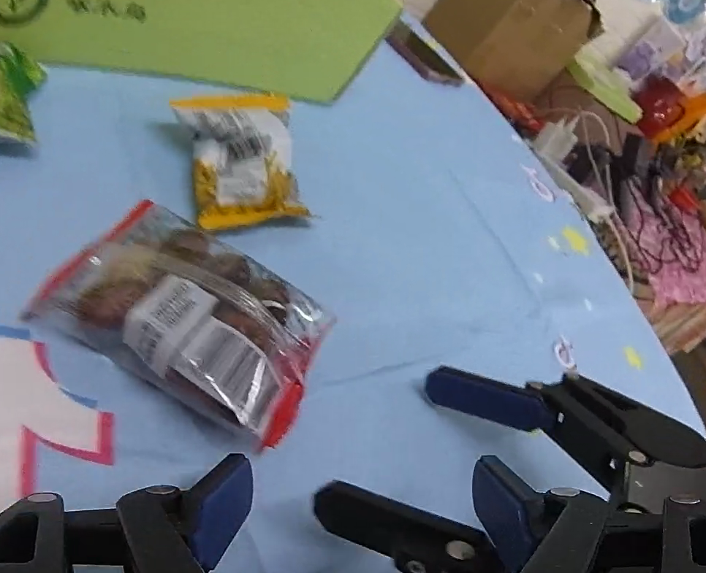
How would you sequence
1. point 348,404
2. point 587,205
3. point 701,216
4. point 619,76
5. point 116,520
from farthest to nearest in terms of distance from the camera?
point 701,216
point 619,76
point 587,205
point 348,404
point 116,520

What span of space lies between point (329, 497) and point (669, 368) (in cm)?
43.3

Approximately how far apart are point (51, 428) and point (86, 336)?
0.04 meters

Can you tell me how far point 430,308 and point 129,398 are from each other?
0.17 metres

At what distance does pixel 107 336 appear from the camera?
0.551ft

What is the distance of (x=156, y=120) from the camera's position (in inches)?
10.61

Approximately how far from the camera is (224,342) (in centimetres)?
17.2

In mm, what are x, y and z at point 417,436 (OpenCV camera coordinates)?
(28, 66, 232)

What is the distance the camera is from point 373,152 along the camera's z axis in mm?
369

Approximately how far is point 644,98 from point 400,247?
155.9 centimetres

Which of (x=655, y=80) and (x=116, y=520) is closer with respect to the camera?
(x=116, y=520)

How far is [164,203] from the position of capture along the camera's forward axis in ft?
0.78

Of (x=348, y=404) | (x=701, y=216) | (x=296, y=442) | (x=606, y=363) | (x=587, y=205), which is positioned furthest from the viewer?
(x=701, y=216)

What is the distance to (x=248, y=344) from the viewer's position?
17.7 cm

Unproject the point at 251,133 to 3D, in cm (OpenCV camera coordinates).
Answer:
(-4.7, -7.2, 24.6)

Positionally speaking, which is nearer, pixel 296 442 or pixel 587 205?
pixel 296 442

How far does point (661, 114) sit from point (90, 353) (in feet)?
5.78

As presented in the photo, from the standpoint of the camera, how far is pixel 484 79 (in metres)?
0.97

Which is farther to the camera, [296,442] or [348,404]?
[348,404]

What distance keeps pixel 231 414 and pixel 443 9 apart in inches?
39.17

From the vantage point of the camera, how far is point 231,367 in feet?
0.55

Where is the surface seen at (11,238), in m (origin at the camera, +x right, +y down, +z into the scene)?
(-0.132, -0.021, 0.181)

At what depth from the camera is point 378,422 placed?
225 millimetres
